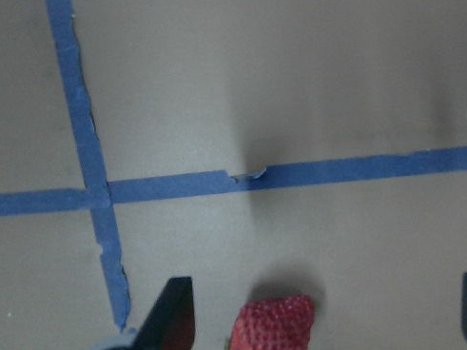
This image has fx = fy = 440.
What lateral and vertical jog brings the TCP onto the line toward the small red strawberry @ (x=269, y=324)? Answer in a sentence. To point right at the small red strawberry @ (x=269, y=324), I need to shift 21 millimeters left and 19 millimeters down.
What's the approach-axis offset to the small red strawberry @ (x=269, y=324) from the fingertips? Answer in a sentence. The gripper's remaining advance to be level with the small red strawberry @ (x=269, y=324) is 7 millimeters.
